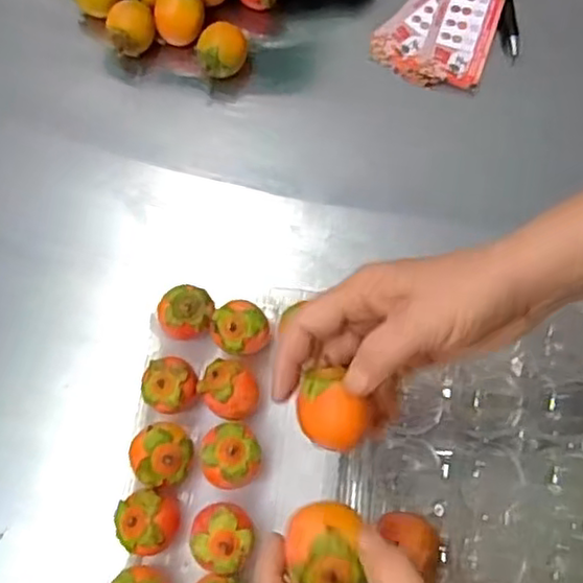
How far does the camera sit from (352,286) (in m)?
0.352

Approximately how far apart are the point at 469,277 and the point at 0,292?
0.353 metres

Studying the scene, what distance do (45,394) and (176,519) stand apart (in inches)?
5.96

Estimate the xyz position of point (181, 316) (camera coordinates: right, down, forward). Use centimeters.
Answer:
(-7.3, 1.6, 45.8)

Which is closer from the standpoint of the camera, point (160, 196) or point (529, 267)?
point (529, 267)

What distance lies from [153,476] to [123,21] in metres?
0.348

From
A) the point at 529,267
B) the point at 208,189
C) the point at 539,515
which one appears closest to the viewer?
the point at 529,267

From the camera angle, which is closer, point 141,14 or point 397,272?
point 397,272

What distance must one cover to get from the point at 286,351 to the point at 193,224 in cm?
19.9

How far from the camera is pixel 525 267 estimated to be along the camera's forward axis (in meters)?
0.330

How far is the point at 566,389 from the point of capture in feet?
1.455

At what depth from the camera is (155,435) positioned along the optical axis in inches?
17.05

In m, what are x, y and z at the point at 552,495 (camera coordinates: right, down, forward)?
(0.157, 0.124, 0.429)

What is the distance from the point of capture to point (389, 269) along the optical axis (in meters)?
0.353

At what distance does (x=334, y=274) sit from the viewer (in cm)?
51.2

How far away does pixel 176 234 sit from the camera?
0.529 m

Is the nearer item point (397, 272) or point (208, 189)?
point (397, 272)

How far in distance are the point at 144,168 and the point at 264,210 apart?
103 millimetres

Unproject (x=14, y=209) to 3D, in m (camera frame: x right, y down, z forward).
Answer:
(-0.212, -0.063, 0.525)

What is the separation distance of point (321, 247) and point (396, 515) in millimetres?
197

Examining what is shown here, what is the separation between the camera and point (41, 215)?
52.9 centimetres

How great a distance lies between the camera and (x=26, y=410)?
1.642 ft

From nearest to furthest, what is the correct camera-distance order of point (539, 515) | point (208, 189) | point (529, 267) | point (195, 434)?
point (529, 267), point (539, 515), point (195, 434), point (208, 189)
